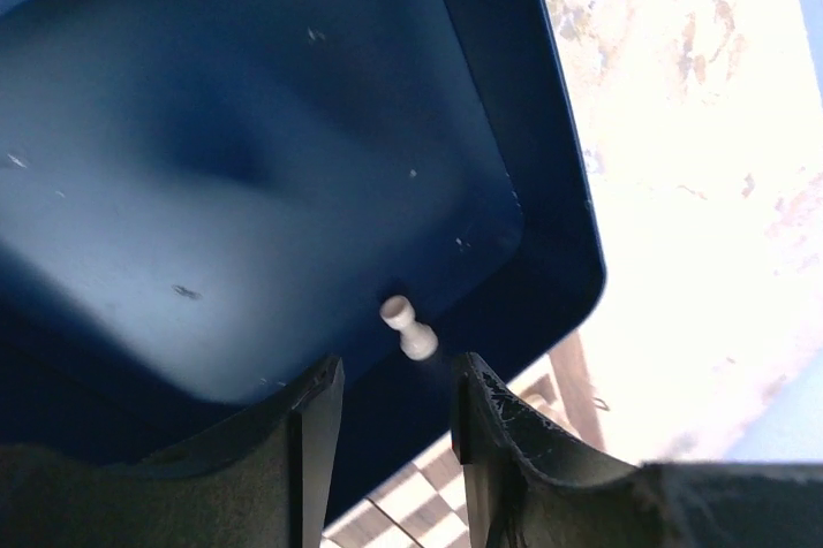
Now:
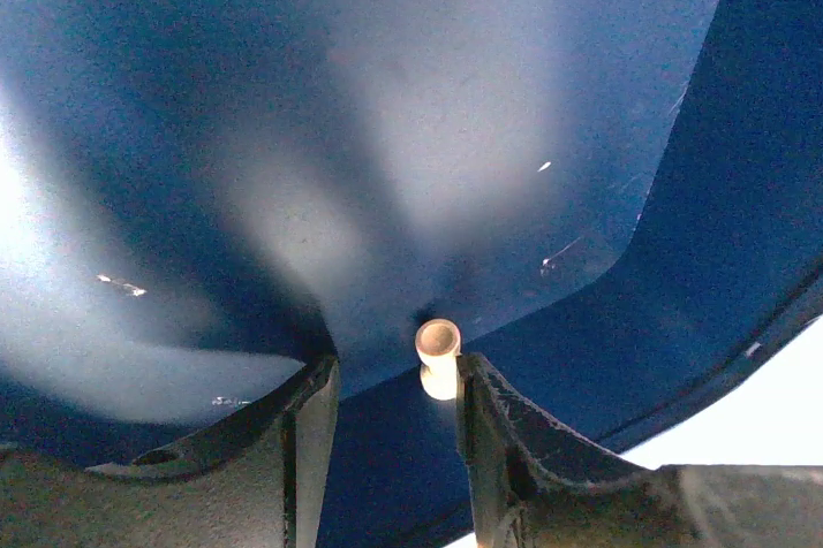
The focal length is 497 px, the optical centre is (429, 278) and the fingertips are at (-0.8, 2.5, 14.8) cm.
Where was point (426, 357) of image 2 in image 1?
[389, 322]
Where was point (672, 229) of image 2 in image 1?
[546, 201]
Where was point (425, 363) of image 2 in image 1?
[395, 328]
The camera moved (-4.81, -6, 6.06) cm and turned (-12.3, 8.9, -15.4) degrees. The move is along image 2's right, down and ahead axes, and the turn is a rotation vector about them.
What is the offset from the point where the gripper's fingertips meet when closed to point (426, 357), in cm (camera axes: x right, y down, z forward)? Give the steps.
Match in image 1: (389, 322)
Lens distortion: small
With the camera's turn undone = (389, 322) rotated by (12.3, -8.9, 15.4) degrees = (314, 192)
Shift in y = 192 - 357 = -165 px
Pixels from centre = 192 - 278 = -86 px
Depth = (focal length * move down - pixels from centre * move ahead) / shift = (497 * (-6) - (-86) * 6.06) / (-165) = (-2982 - (-521.16)) / (-165) = -2460.84 / (-165) = 14.9 cm
Right of the camera = (x - centre x) * depth / focal length = (426 - 429) * 14.9 / 497 = -0.1 cm
Down from the camera = (y - centre y) * depth / focal length = (357 - 278) * 14.9 / 497 = 2.4 cm
Offset = (right, down, depth) - fingertips = (-0.1, 2.4, 14.9) - (-0.8, 2.5, 14.8) = (0.7, -0.1, 0.1) cm
Is that point where the fingertips would close? yes
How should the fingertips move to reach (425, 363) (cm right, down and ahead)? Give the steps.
Match in image 1: (395, 328)
Lens distortion: small
With the camera's turn undone = (395, 328) rotated by (12.3, -8.9, 15.4) degrees = (318, 200)
Shift in y = 200 - 363 = -163 px
Pixels from centre = 200 - 278 = -78 px
Depth = (focal length * move down - pixels from centre * move ahead) / shift = (497 * (-6) - (-78) * 6.06) / (-163) = (-2982 - (-472.68)) / (-163) = -2509.32 / (-163) = 15.4 cm
Right of the camera = (x - centre x) * depth / focal length = (425 - 429) * 15.4 / 497 = -0.1 cm
Down from the camera = (y - centre y) * depth / focal length = (363 - 278) * 15.4 / 497 = 2.6 cm
Offset = (right, down, depth) - fingertips = (-0.1, 2.6, 15.4) - (-0.8, 2.5, 14.8) = (0.7, 0.1, 0.6) cm
Is that point where the fingertips would close? yes
